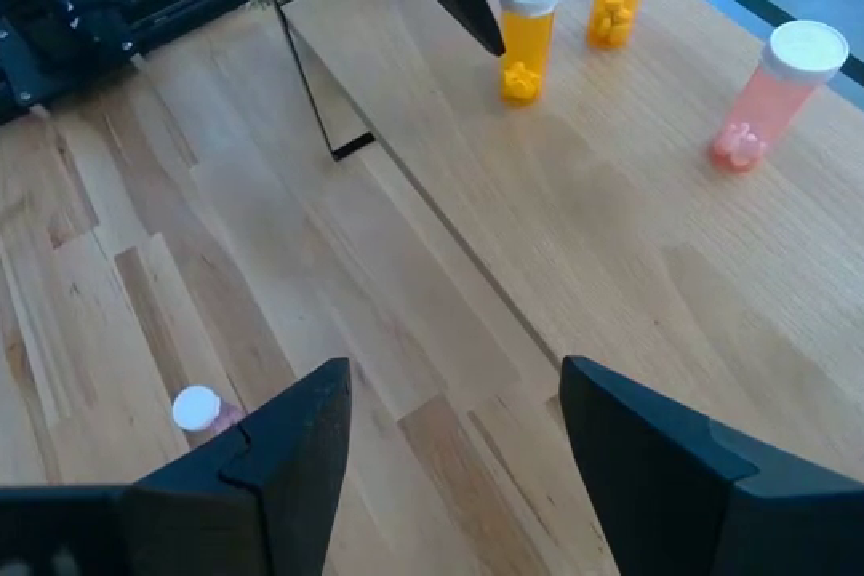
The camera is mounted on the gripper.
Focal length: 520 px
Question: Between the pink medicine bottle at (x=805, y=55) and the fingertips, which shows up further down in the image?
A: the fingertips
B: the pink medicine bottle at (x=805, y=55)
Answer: A: the fingertips

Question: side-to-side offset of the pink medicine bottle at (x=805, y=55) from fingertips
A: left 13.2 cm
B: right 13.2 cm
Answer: B: right 13.2 cm

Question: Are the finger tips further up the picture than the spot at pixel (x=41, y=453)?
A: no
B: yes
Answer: B: yes

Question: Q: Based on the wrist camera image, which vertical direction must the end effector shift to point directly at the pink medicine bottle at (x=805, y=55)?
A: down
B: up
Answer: B: up

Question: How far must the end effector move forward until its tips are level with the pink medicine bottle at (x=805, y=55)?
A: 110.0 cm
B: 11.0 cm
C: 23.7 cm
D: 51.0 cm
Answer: B: 11.0 cm

